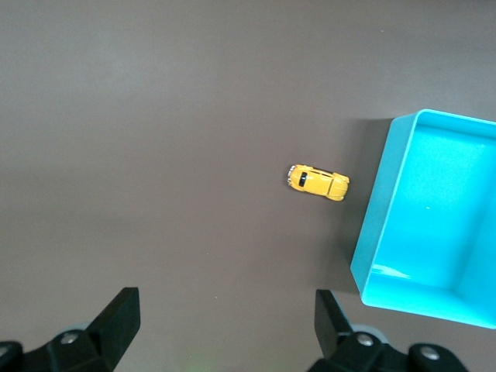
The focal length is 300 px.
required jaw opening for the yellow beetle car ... 0.043 m
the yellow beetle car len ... 0.105 m
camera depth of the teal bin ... 0.572 m
